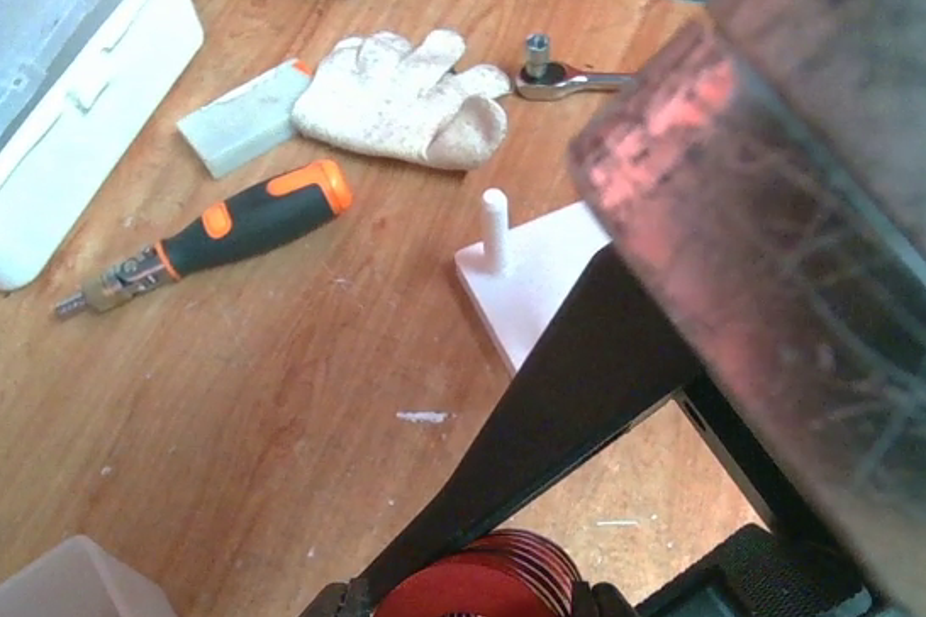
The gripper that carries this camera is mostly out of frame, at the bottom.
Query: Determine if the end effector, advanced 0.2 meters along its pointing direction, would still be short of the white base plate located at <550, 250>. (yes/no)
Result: Yes
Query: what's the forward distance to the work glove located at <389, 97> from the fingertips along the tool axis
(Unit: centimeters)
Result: Roughly 40.7 centimeters
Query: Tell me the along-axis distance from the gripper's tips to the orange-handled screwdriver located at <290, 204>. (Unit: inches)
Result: Roughly 12.7 inches
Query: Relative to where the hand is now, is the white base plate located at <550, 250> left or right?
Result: Right
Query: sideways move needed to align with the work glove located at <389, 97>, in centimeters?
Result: 5.7 centimeters left
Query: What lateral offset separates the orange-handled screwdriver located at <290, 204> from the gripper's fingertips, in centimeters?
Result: 10.8 centimeters left
